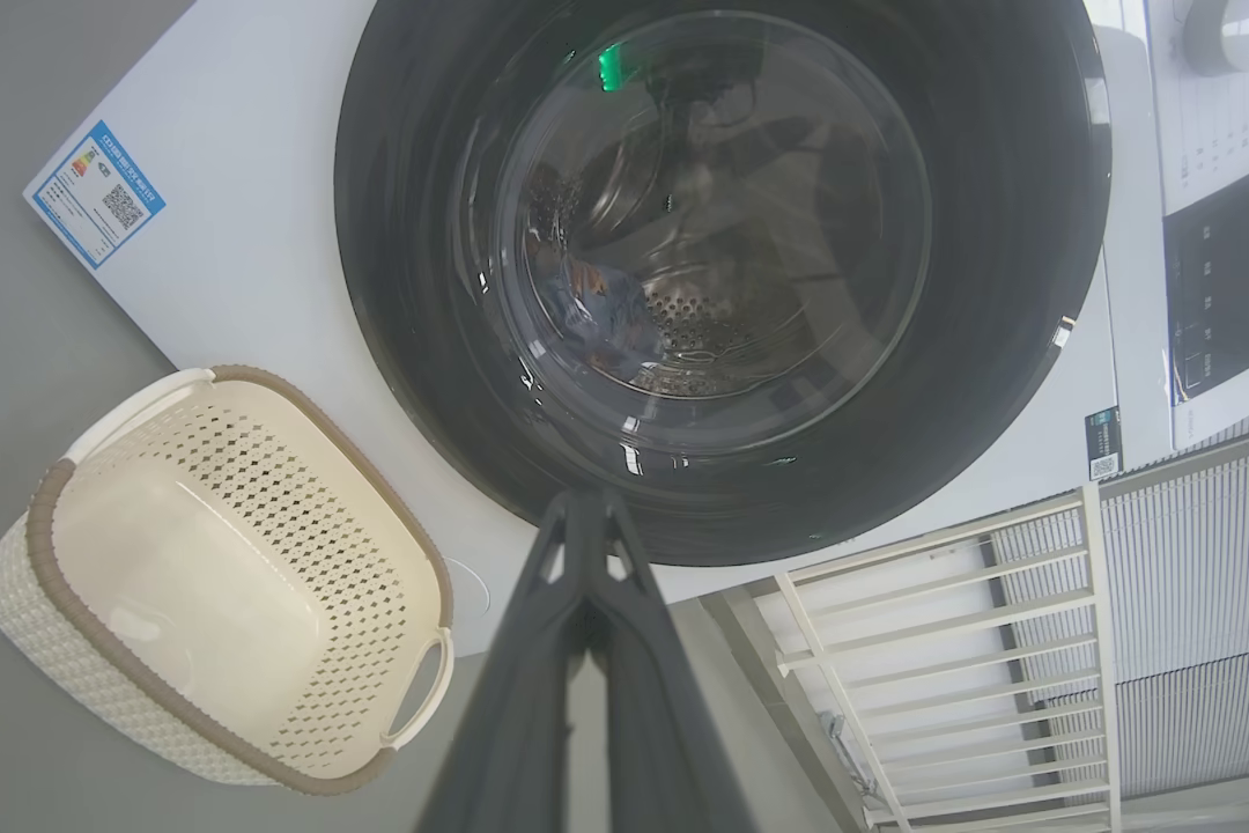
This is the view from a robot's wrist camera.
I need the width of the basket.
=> 0.285 m
